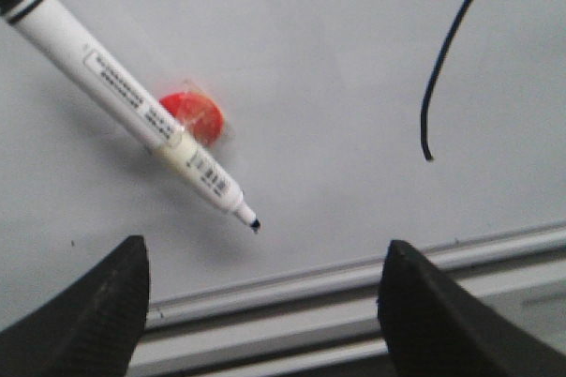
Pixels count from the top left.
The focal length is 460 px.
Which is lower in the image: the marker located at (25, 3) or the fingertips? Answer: The fingertips
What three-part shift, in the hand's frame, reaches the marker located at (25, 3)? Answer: Left 2.6 in; up 2.4 in; forward 1.6 in
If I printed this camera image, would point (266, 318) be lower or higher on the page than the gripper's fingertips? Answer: Lower
